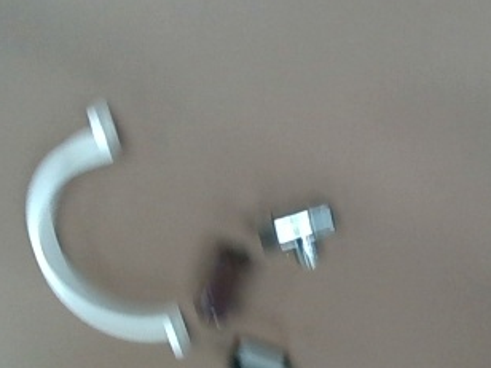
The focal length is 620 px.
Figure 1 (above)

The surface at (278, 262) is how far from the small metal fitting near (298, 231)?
About 44 millimeters
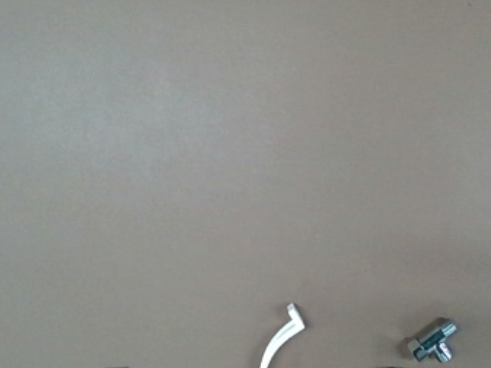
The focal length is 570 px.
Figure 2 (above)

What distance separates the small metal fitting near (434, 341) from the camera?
About 610 millimeters
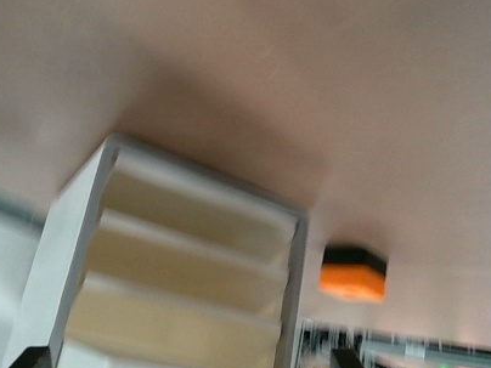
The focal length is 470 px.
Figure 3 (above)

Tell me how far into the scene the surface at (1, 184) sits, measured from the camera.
About 789 millimeters
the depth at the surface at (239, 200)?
About 575 millimeters
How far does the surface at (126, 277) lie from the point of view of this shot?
About 500 millimeters
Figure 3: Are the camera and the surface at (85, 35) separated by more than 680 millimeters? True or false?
False
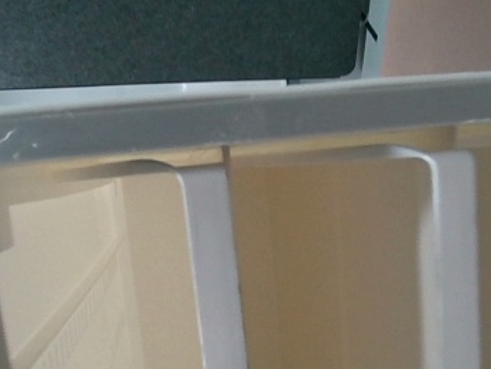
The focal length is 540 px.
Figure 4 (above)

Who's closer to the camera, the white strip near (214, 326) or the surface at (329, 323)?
The white strip near (214, 326)
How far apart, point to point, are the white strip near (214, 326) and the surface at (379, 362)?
About 91 millimeters
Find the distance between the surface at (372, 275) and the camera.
About 199 millimeters
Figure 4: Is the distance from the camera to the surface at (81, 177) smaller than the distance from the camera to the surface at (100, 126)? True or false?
False
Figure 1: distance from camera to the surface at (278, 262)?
About 499 millimeters
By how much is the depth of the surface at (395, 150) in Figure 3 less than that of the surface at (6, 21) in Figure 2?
251 millimeters
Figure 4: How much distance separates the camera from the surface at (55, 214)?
About 212 millimeters
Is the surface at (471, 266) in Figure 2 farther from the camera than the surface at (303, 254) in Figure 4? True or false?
True
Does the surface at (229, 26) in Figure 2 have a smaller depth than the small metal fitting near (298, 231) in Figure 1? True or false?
False
